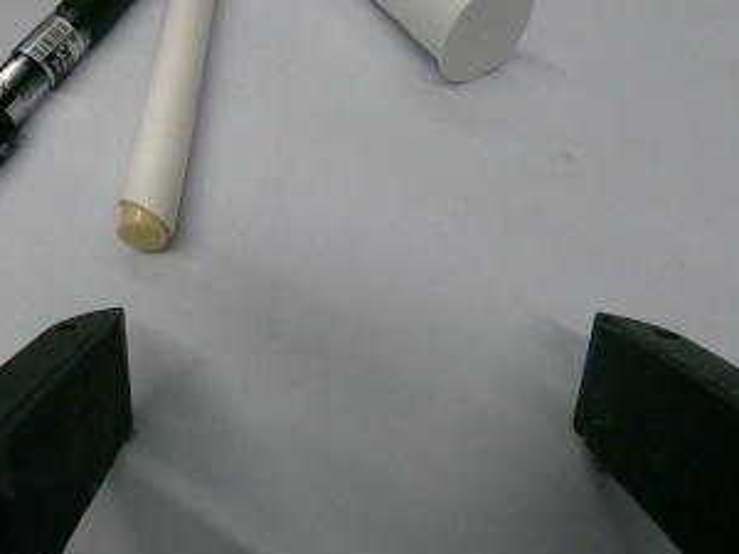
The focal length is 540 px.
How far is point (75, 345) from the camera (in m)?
0.072
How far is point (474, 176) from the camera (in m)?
0.129
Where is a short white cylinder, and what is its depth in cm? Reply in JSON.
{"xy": [469, 30], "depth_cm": 12.9}
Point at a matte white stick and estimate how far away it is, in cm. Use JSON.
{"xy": [156, 166], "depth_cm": 11.5}
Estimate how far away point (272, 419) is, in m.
0.100
